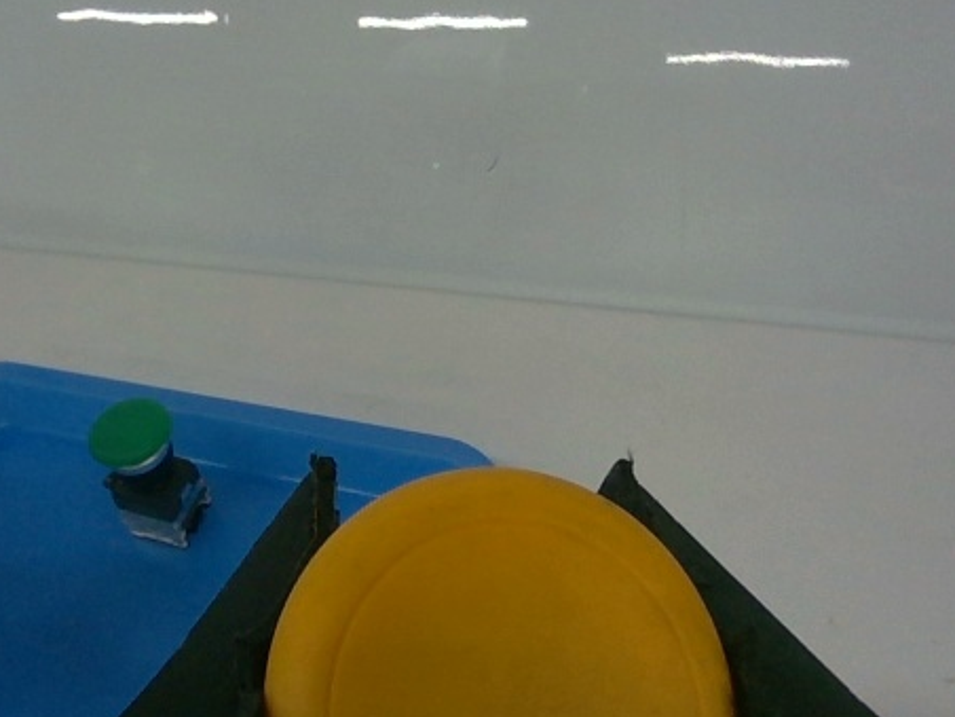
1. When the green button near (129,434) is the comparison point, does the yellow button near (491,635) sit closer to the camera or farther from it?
closer
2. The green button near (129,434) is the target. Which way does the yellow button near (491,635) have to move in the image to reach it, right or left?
left
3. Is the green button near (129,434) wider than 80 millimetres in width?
no
